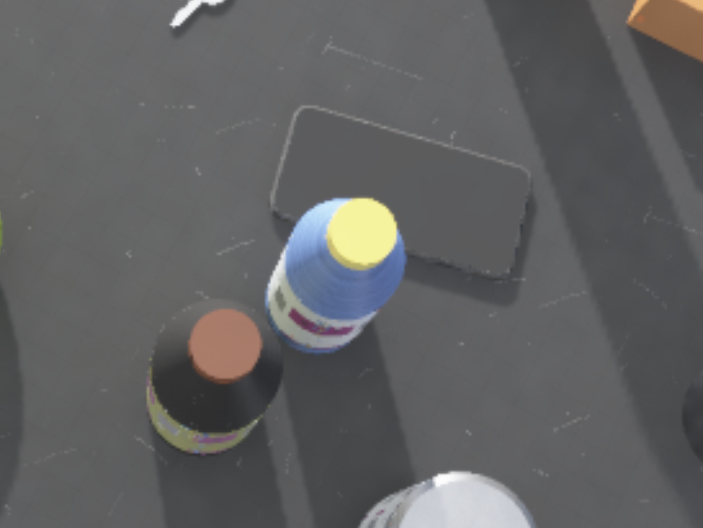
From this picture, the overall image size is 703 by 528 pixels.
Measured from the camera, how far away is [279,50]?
33.32 inches

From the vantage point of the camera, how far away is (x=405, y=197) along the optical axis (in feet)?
2.721

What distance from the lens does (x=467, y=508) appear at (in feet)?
2.271

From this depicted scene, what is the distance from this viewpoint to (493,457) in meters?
0.812

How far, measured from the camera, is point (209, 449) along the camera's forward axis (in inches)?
29.63
